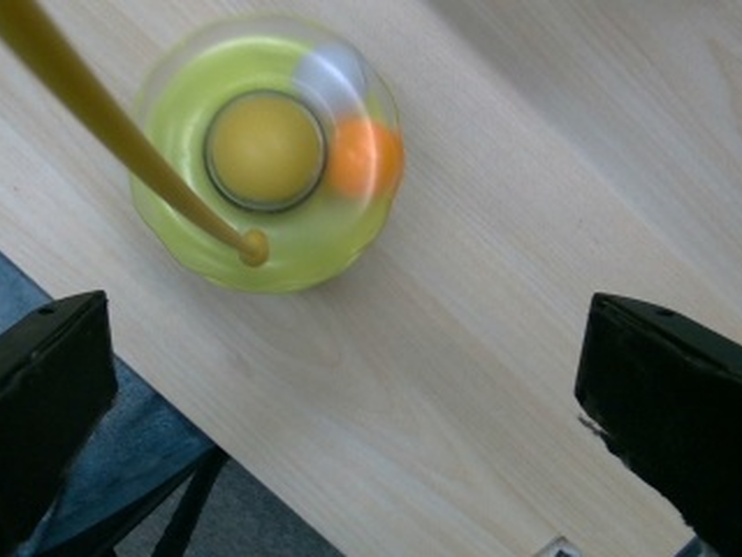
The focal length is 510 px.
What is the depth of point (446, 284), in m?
0.21
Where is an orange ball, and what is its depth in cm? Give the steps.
Pixel: (365, 170)
Edge pixels: (364, 119), (364, 196)
Size in pixels = 196 - 119 = 77 px
Real size: about 2.3 cm
Depth = focal length * real size / size in pixels = 510 * 2.3 / 77 = 15.2 cm
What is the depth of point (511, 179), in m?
0.21
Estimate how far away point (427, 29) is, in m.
0.20
